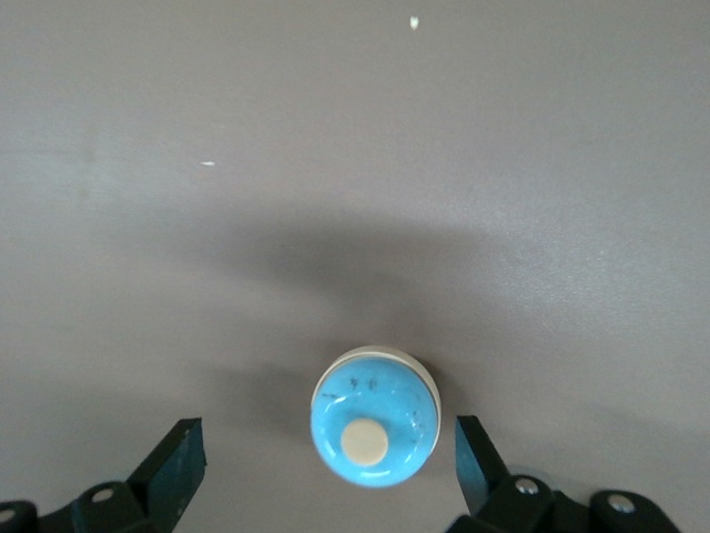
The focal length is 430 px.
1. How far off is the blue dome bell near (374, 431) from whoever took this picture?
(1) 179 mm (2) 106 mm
(1) 179 mm
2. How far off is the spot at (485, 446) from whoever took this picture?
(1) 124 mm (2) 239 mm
(1) 124 mm
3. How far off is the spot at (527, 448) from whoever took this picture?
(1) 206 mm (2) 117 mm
(1) 206 mm
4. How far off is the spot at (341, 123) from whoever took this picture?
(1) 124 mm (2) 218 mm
(2) 218 mm
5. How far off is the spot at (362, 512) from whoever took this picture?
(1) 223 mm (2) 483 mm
(1) 223 mm
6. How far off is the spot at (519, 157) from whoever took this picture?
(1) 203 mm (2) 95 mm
(1) 203 mm
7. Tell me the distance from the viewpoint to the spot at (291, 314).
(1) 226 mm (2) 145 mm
(1) 226 mm
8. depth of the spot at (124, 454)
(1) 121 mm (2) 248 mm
(2) 248 mm
